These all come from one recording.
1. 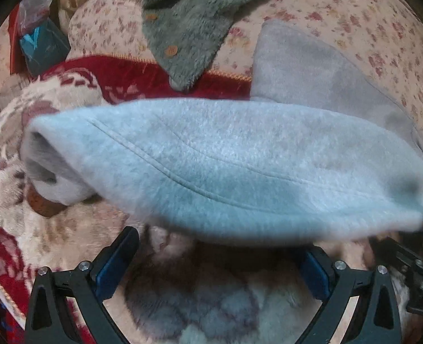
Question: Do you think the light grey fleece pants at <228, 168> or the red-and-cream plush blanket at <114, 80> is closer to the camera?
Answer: The light grey fleece pants

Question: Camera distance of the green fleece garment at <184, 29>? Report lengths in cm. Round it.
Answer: About 24 cm

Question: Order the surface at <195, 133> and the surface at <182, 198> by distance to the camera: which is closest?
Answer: The surface at <182, 198>

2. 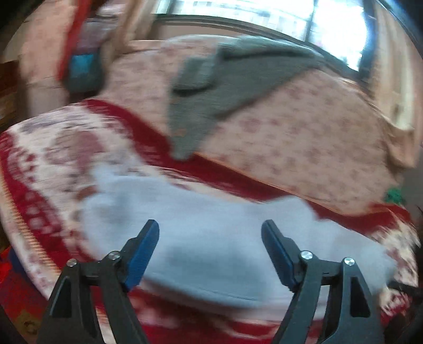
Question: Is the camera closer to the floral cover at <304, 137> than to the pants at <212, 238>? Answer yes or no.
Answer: No

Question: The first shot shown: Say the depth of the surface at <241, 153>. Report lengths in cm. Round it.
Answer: About 14 cm

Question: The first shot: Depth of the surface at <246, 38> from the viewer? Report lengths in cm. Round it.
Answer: About 26 cm

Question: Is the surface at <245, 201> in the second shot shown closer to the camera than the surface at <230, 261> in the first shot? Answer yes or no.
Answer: No

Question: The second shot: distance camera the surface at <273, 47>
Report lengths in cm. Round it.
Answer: About 41 cm

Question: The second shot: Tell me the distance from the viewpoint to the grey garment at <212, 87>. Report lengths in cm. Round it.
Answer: About 47 cm

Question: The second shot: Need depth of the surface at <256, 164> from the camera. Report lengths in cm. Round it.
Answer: About 50 cm

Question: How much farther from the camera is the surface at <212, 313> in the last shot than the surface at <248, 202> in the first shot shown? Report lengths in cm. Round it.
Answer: 6 cm

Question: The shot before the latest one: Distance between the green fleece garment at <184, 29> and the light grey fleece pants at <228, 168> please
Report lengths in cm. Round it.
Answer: About 30 cm

